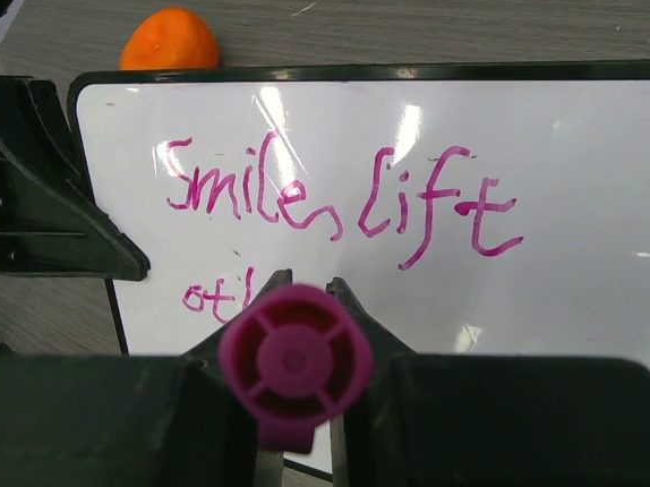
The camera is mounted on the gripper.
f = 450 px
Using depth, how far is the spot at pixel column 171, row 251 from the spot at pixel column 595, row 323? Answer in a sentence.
As the crow flies, the spot at pixel column 171, row 251 to the spot at pixel column 595, row 323 is 19 cm.
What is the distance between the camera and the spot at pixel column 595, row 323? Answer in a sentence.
The spot at pixel column 595, row 323 is at a depth of 16 cm.
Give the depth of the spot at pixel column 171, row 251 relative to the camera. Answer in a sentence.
In this image, the depth of the spot at pixel column 171, row 251 is roughly 22 cm.
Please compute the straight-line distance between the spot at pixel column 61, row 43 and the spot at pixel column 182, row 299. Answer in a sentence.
The real-world distance between the spot at pixel column 61, row 43 and the spot at pixel column 182, row 299 is approximately 43 cm.
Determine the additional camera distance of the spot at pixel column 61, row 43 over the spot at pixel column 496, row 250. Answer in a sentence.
The range offset of the spot at pixel column 61, row 43 beyond the spot at pixel column 496, row 250 is 33 cm.
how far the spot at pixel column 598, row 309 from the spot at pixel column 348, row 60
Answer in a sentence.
The spot at pixel column 598, row 309 and the spot at pixel column 348, row 60 are 26 cm apart.
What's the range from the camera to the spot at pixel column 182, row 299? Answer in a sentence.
From the viewpoint of this photo, the spot at pixel column 182, row 299 is 23 cm away.
